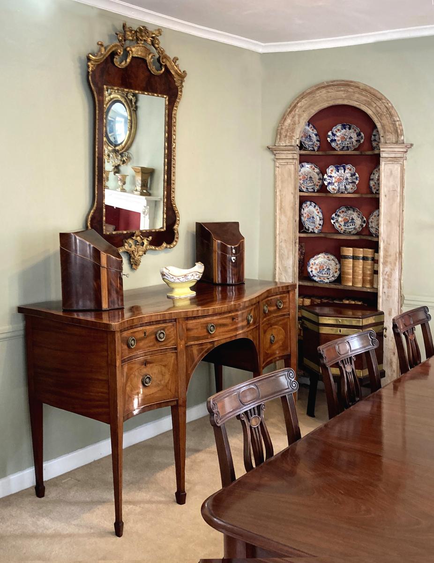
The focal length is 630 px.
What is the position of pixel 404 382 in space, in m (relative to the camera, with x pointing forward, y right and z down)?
(2.57, 0.77, 0.41)

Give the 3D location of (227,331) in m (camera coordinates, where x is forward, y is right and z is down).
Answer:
(3.38, 0.06, 0.27)

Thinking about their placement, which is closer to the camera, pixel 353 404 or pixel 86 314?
pixel 353 404

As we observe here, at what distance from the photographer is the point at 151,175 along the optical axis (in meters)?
3.79

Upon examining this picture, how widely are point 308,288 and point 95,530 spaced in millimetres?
2660

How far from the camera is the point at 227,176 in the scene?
4.48 metres

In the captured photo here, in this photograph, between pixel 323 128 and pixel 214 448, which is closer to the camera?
pixel 214 448

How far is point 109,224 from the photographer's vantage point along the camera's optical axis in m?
3.57

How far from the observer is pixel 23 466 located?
10.8ft

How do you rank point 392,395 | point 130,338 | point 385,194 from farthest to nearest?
1. point 385,194
2. point 130,338
3. point 392,395

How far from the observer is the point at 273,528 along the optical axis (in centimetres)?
143

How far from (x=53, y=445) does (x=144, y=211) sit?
1429mm

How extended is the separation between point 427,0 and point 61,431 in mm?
3134

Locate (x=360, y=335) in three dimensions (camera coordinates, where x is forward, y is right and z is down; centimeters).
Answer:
(263, 60, 23)

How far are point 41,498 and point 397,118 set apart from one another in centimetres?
326

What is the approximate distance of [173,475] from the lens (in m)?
3.51

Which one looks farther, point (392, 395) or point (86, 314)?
point (86, 314)

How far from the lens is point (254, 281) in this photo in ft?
13.6

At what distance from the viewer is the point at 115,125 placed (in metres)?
3.53

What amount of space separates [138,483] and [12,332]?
3.46ft

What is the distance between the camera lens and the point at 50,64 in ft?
10.6

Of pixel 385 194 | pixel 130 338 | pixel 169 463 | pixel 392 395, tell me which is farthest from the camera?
pixel 385 194

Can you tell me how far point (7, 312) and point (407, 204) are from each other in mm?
2728
